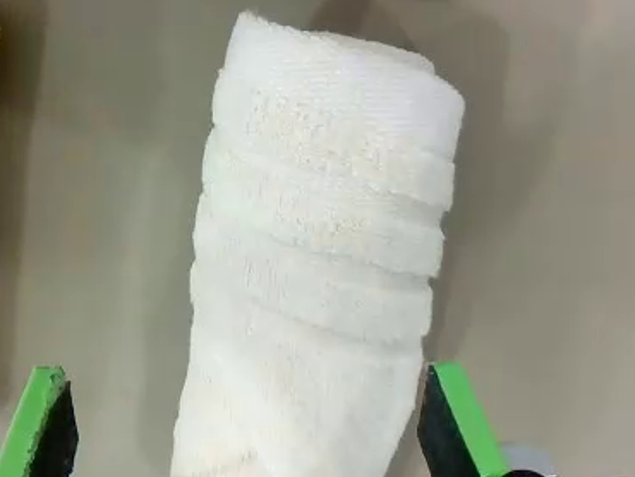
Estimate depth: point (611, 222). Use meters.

0.204 meters

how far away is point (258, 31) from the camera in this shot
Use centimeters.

16.2 centimeters

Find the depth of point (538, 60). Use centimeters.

20.0 centimeters

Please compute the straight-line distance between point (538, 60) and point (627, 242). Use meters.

0.070 meters

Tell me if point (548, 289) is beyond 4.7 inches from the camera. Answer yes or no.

yes

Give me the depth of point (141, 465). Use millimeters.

265 millimeters

